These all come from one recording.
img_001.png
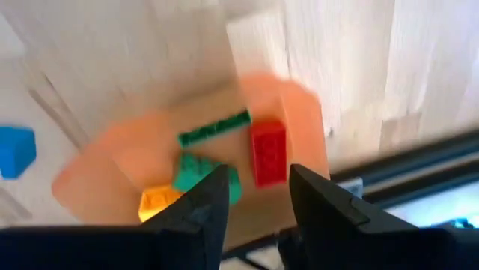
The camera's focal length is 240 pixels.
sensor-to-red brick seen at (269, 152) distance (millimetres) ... 223
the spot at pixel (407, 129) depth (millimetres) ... 274
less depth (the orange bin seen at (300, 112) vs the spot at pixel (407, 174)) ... orange bin seen at (300, 112)
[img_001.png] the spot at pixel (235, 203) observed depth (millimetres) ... 271
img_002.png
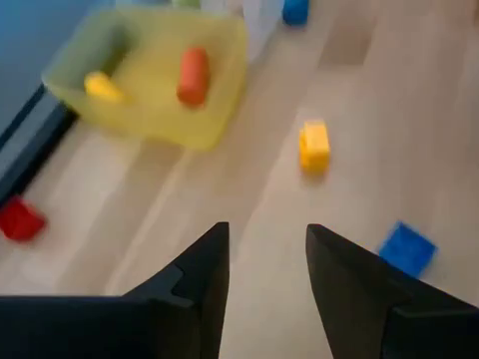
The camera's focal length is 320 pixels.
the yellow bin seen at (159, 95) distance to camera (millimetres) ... 375
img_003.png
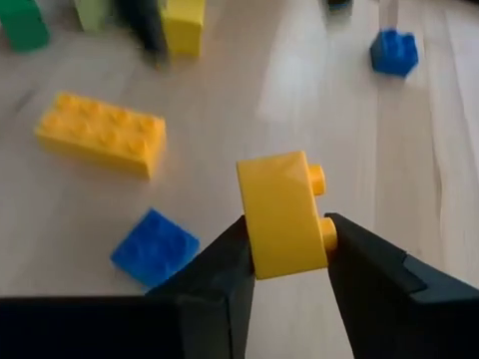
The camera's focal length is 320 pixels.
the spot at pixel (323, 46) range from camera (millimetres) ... 281
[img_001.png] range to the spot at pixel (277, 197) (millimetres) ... 271
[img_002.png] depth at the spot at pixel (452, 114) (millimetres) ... 309
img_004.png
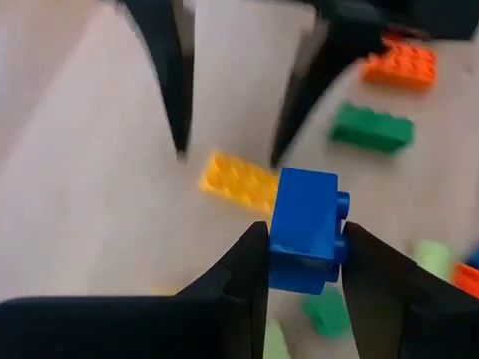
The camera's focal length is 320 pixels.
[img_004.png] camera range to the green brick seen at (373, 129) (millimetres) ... 249
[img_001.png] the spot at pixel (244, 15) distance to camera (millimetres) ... 185
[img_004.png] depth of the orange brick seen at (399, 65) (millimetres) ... 279
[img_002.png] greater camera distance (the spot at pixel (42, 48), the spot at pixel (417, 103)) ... spot at pixel (42, 48)
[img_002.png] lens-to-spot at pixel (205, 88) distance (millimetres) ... 354
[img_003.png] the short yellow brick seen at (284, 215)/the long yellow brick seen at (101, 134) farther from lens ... long yellow brick
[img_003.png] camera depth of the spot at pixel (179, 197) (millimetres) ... 196
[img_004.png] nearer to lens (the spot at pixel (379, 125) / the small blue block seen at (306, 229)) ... small blue block seen at (306, 229)
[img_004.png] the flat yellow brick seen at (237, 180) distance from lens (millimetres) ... 244
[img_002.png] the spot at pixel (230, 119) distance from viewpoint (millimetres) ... 344
